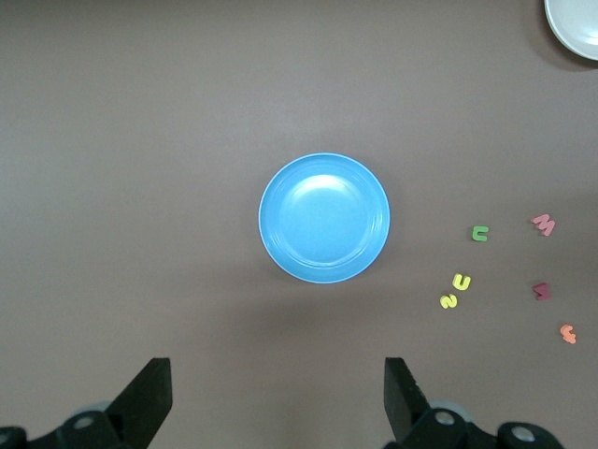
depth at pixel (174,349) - 0.598 meters.
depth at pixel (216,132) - 0.556 meters.
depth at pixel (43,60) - 0.545 meters.
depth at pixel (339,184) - 0.556 meters.
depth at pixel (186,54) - 0.543 meters.
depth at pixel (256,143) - 0.558 meters.
